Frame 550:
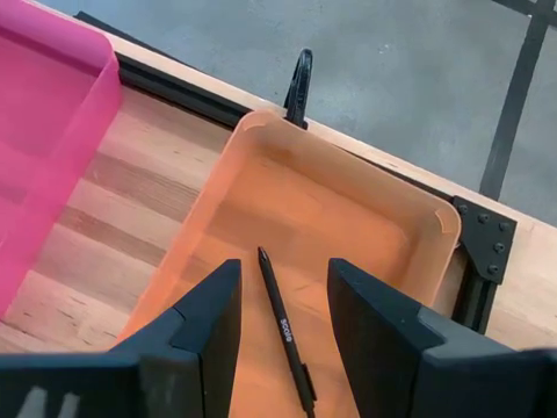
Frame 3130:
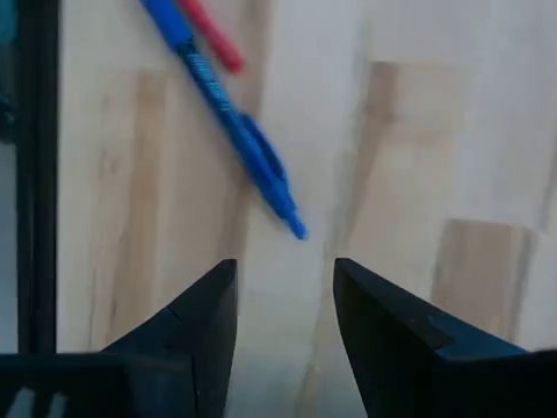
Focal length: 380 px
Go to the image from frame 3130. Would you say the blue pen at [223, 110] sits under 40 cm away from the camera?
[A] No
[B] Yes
[B]

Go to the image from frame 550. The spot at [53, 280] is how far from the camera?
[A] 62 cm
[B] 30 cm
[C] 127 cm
[B]

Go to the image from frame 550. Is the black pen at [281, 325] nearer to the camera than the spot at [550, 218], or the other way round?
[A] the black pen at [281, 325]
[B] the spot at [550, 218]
[A]

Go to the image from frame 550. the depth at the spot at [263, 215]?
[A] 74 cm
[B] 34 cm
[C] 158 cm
[B]

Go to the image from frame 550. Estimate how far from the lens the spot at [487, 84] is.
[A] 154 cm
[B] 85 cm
[A]

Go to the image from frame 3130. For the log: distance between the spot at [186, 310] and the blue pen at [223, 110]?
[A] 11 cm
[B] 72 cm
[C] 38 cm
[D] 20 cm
[A]

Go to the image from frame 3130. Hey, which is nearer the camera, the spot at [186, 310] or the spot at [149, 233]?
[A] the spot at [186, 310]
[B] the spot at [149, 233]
[A]

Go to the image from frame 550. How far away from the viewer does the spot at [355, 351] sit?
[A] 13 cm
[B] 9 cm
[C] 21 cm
[B]

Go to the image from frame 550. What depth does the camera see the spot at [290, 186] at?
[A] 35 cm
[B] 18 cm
[A]

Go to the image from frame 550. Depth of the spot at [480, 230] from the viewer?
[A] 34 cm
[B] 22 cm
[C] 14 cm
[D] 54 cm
[A]

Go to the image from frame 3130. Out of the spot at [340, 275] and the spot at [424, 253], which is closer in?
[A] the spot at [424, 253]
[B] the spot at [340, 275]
[B]

